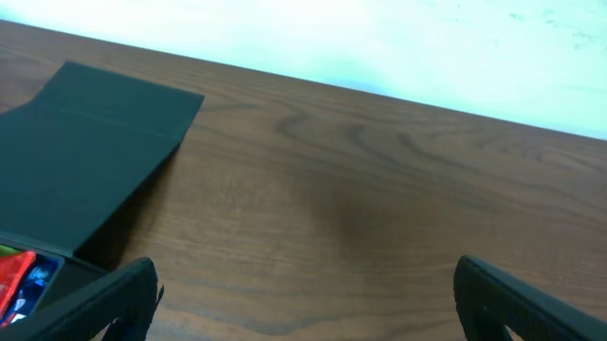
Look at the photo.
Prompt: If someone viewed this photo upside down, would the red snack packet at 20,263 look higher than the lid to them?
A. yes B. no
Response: A

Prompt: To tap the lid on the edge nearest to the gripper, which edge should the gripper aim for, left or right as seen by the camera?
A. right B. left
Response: A

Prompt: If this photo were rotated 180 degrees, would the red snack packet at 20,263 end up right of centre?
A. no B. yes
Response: B

